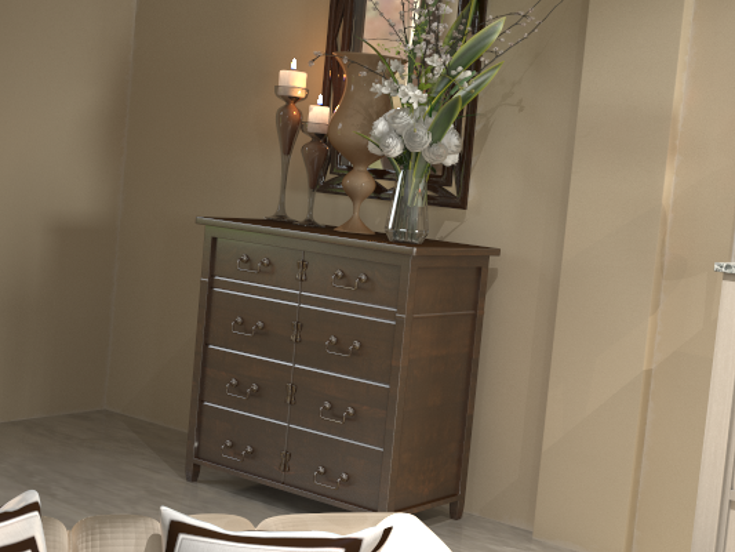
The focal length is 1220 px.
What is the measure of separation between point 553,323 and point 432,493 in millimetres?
596

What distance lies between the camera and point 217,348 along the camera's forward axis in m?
3.71

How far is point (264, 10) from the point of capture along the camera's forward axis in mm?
4171

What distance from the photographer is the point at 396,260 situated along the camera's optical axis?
129 inches

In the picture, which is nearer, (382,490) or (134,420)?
(382,490)

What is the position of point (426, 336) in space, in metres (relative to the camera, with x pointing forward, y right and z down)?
(3.36, 0.16, 0.17)

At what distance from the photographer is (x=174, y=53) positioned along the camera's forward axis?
4.45m

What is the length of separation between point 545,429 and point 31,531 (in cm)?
226

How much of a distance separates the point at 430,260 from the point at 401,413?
0.42 m

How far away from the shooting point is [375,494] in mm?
3338

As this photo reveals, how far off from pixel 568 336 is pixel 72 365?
2.02 metres

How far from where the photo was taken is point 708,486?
8.97ft

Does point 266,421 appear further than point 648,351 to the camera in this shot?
Yes

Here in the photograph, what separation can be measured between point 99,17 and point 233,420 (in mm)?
1662

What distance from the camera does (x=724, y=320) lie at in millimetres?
2705

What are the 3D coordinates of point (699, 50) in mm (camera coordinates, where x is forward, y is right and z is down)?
(3199, 884, -600)

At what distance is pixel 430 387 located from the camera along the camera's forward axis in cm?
341

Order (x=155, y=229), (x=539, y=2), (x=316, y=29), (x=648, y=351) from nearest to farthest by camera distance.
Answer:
(x=648, y=351)
(x=539, y=2)
(x=316, y=29)
(x=155, y=229)

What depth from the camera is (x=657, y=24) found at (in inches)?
126

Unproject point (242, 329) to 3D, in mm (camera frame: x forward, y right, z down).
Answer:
(3642, -369, 157)

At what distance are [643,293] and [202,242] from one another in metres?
1.74

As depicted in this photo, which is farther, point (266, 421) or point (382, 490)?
point (266, 421)

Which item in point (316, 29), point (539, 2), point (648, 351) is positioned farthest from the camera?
point (316, 29)
